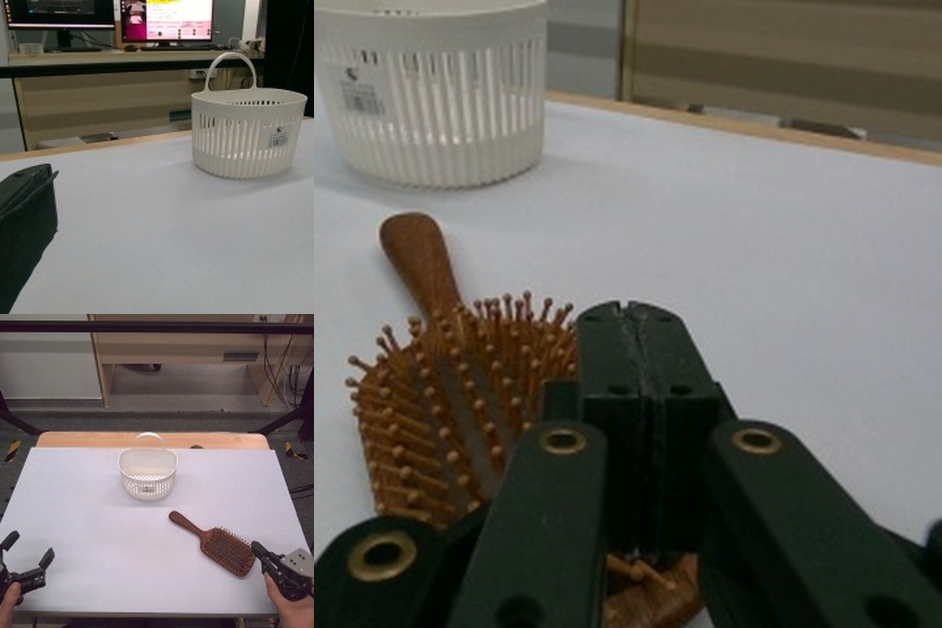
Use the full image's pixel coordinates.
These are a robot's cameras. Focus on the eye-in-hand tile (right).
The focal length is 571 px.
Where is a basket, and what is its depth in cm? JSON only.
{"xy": [425, 90], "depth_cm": 31.6}
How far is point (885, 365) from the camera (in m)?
0.227
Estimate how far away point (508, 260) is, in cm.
29.1
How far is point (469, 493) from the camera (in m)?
0.136
